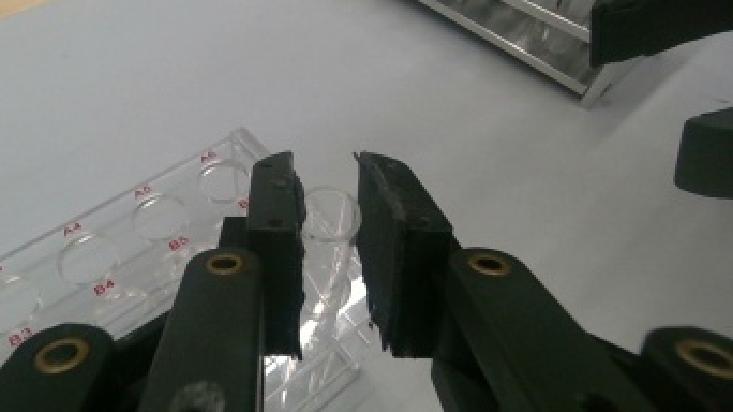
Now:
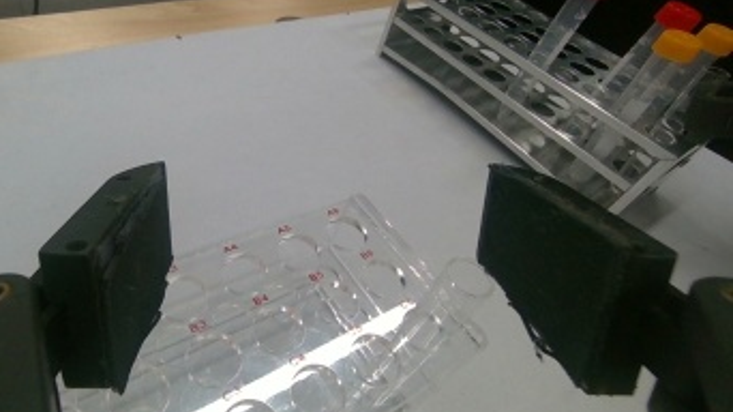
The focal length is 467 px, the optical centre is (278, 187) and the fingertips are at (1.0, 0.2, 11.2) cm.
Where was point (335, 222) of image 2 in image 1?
[214, 167]
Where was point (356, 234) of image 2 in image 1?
[239, 178]
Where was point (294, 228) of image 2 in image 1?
[156, 188]
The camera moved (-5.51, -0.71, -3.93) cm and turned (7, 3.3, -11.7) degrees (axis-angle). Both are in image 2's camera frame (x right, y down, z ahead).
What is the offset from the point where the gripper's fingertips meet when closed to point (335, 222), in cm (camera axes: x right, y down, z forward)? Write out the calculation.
Match in image 1: (214, 167)
Lens distortion: small
With the camera's turn undone = (214, 167) rotated by (-7, -3.3, 11.7) degrees = (186, 208)
Disparity in x = 186 − 335 = -149 px
Pixels from centre = 186 − 278 = -92 px
Depth = (focal length × move right − pixels from centre × move ahead) / disparity = (467 × (-5.51) − (-92) × (-3.93)) / (-149) = (-2573.17 − 361.56) / (-149) = -2934.73 / (-149) = 19.7 cm
Right of the camera = (x − centre x) × depth / focal length = (335 − 278) × 19.7 / 467 = 2.4 cm
Down from the camera = (y − centre y) × depth / focal length = (222 − 187) × 19.7 / 467 = 1.5 cm
From the fingertips = (right, down, depth) − fingertips = (2.4, 1.5, 19.7) − (1.0, 0.2, 11.2) = (1.4, 1.3, 8.5) cm
If I closed now, would that point be between the fingertips? no
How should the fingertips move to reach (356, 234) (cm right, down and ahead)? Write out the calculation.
Match in image 1: (239, 178)
Lens distortion: small
With the camera's turn undone = (239, 178) rotated by (-7, -3.3, 11.7) degrees = (209, 224)
Disparity in x = 209 − 356 = -147 px
Pixels from centre = 209 − 278 = -69 px
Depth = (focal length × move right − pixels from centre × move ahead) / disparity = (467 × (-5.51) − (-69) × (-3.93)) / (-147) = (-2573.17 − 271.17) / (-147) = -2844.34 / (-147) = 19.3 cm
Right of the camera = (x − centre x) × depth / focal length = (356 − 278) × 19.3 / 467 = 3.2 cm
Down from the camera = (y − centre y) × depth / focal length = (234 − 187) × 19.3 / 467 = 1.9 cm
From the fingertips = (right, down, depth) − fingertips = (3.2, 1.9, 19.3) − (1.0, 0.2, 11.2) = (2.2, 1.7, 8.1) cm
If I closed now, would that point be between the fingertips? no
